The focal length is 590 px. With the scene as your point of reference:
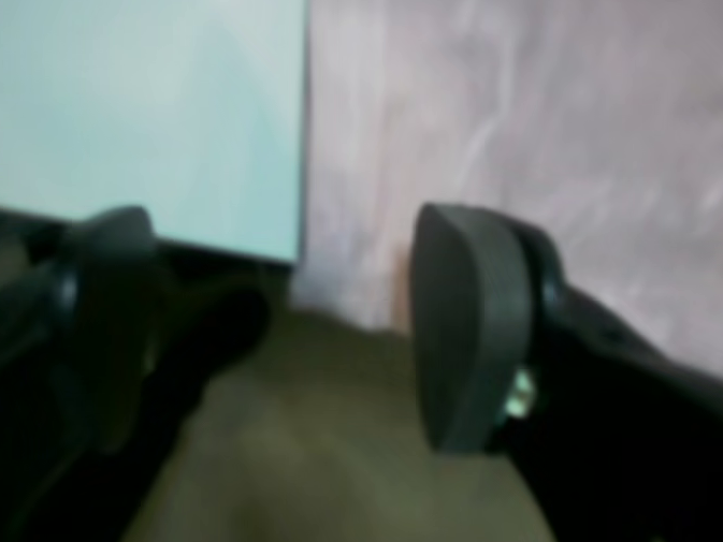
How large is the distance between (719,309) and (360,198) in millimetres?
91

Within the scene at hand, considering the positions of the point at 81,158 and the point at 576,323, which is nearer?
the point at 576,323

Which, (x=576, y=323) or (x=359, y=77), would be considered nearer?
(x=576, y=323)

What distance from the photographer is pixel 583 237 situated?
0.150 metres

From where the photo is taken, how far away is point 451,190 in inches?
5.91

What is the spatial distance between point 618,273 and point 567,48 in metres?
0.055

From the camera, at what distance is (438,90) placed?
5.60 inches

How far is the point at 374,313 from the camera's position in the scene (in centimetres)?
16.4

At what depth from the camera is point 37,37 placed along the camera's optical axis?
0.150m

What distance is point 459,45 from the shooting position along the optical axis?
138 millimetres

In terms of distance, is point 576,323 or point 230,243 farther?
point 230,243

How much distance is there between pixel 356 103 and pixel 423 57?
1.9cm

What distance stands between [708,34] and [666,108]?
0.016 meters

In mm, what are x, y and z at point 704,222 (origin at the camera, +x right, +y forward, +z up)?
(78, 146, 11)

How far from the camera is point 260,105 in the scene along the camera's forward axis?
14.9cm

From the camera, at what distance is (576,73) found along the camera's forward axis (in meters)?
0.137

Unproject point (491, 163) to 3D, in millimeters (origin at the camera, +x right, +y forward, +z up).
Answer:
(31, 147, 26)

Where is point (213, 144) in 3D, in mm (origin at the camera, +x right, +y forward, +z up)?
(-40, 154, 34)

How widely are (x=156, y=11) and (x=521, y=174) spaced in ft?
0.327

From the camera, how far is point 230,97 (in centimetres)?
14.9

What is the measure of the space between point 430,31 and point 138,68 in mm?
75
